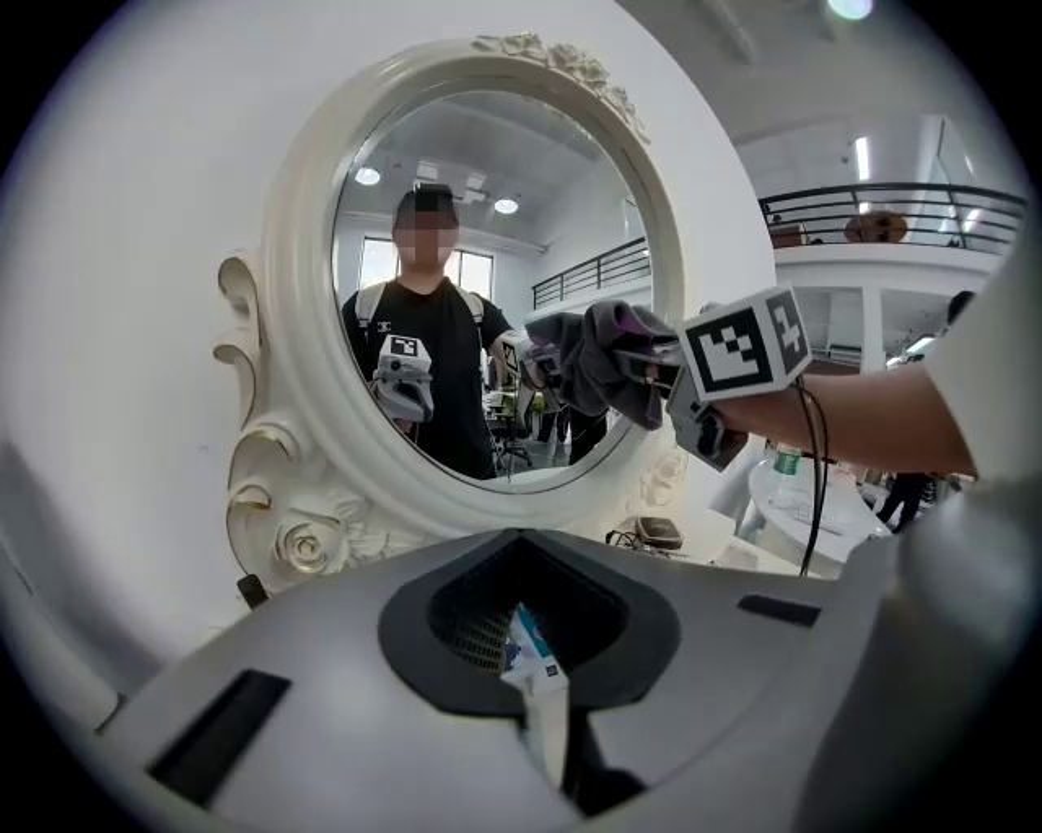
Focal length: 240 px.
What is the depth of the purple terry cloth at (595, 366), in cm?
28.8
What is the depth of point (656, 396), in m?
0.245
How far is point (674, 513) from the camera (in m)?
0.405
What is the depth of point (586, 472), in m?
0.327
